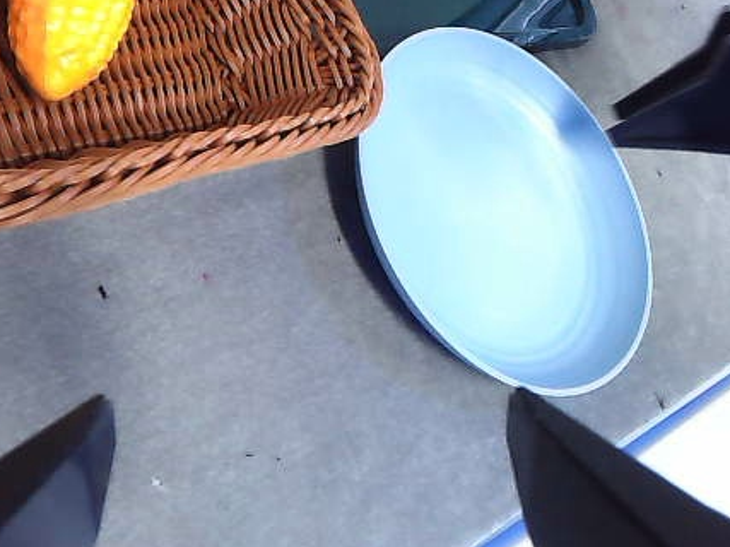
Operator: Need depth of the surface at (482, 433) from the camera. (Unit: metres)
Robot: About 0.377 metres.
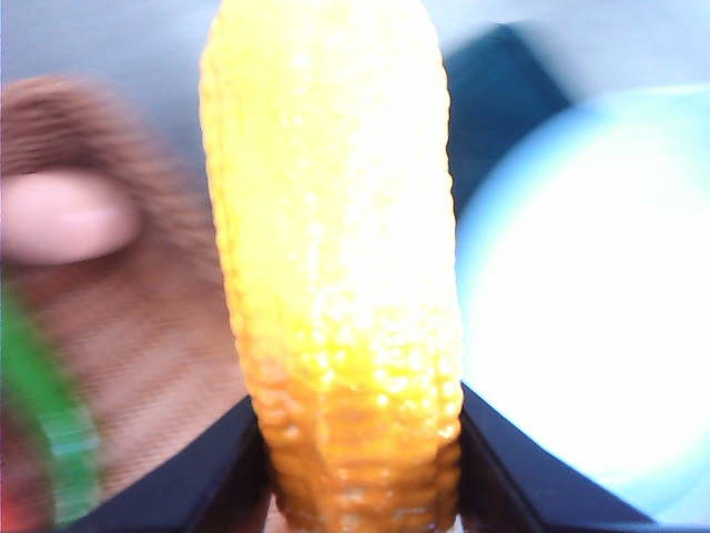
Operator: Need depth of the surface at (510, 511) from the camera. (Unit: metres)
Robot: About 0.077 metres.
